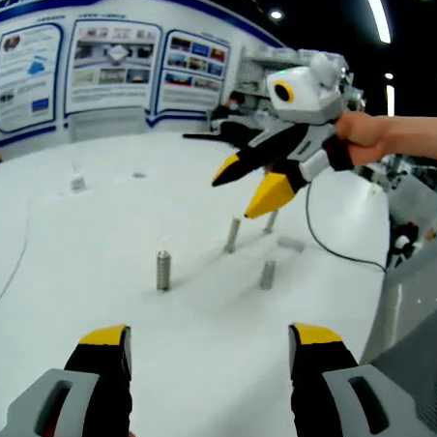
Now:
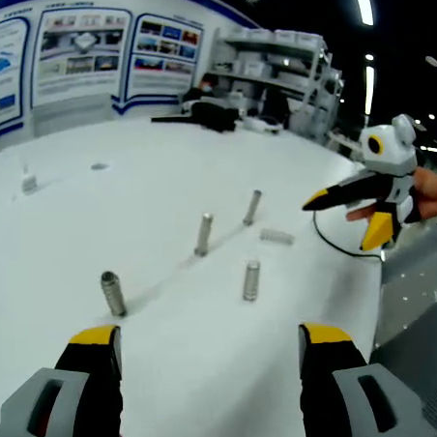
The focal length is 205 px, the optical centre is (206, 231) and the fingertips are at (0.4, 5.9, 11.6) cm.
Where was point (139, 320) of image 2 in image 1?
[173, 300]
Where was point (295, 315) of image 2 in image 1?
[300, 313]
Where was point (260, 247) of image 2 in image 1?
[277, 251]
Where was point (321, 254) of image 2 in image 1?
[327, 261]
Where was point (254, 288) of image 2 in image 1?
[270, 284]
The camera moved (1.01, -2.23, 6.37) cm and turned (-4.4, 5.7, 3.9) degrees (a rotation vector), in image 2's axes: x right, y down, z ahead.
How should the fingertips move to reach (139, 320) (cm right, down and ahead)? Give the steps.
Same point in image 1: (173, 300)
Lens distortion: too large to triangulate
Estimated depth ≈ 17.5 cm
Right of the camera ≈ -6.4 cm
Down from the camera ≈ 8.5 cm
Offset = (right, down, depth) - fingertips = (-6.4, 8.5, 17.5) - (0.4, 5.9, 11.6) = (-6.8, 2.6, 5.9) cm
Between the fingers? no
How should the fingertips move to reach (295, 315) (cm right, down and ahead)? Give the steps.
Same point in image 1: (300, 313)
Lens distortion: too large to triangulate
Estimated depth ≈ 20.3 cm
Right of the camera ≈ 10.1 cm
Down from the camera ≈ 9.5 cm
Offset = (right, down, depth) - fingertips = (10.1, 9.5, 20.3) - (0.4, 5.9, 11.6) = (9.7, 3.6, 8.7) cm
Between the fingers? no
